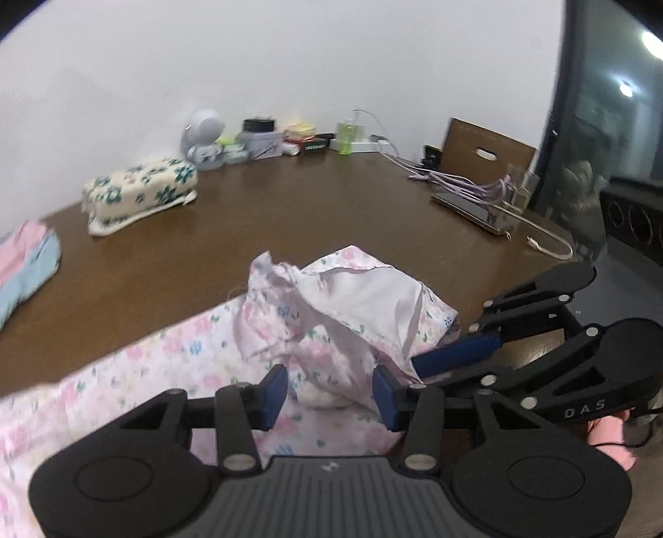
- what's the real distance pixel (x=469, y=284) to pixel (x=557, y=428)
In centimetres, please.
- Around 29.6 cm.
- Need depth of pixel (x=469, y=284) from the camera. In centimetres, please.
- I'd say 33.5 cm.
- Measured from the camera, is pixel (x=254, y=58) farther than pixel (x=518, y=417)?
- Yes.
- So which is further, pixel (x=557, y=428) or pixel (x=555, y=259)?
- It's pixel (x=555, y=259).
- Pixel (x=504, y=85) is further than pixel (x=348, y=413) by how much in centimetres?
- It's 84.4 cm farther away.
